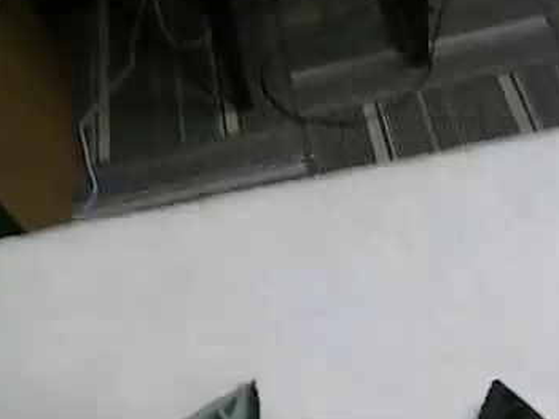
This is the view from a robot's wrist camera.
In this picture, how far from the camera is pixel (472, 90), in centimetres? 121.4 centimetres
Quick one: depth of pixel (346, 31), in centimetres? 131.9 centimetres
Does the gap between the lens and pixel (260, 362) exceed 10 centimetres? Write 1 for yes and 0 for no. 1
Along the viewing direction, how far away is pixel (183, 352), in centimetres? 21.5 centimetres
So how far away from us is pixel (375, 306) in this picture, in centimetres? 20.8 centimetres
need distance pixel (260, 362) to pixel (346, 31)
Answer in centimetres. 117.6 centimetres
